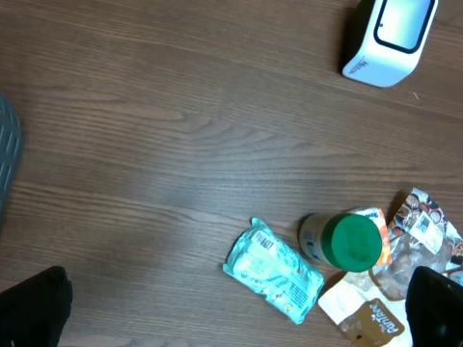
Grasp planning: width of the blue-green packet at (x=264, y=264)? About 0.068 metres across.
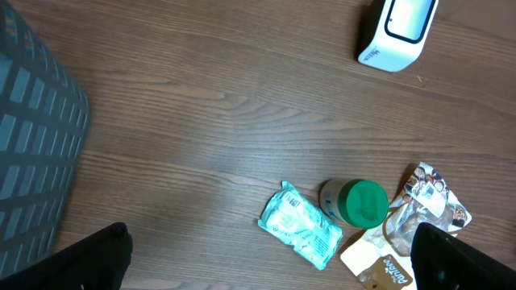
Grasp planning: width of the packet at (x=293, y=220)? About 0.068 metres across.
